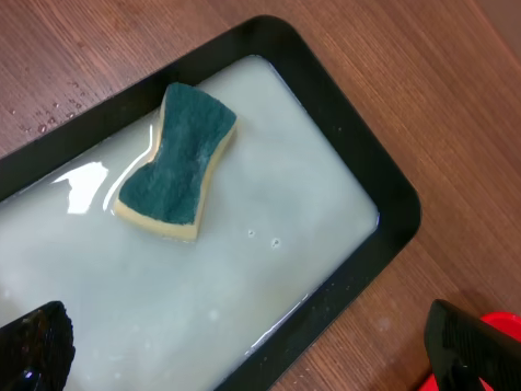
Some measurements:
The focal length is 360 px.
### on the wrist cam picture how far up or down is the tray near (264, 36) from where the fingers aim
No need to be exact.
A correction of 61 millimetres up.

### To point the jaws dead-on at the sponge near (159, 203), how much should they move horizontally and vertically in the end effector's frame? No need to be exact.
The gripper should go 52 millimetres left and 25 millimetres down.

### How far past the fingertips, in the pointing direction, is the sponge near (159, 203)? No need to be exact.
Around 116 millimetres forward.

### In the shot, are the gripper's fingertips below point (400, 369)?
No.

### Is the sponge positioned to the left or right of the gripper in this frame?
Easy: left.

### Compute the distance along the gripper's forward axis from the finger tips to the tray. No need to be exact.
221 millimetres or so.

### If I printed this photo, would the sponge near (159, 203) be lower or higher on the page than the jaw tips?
The sponge near (159, 203) is higher in the photo.

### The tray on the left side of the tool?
no

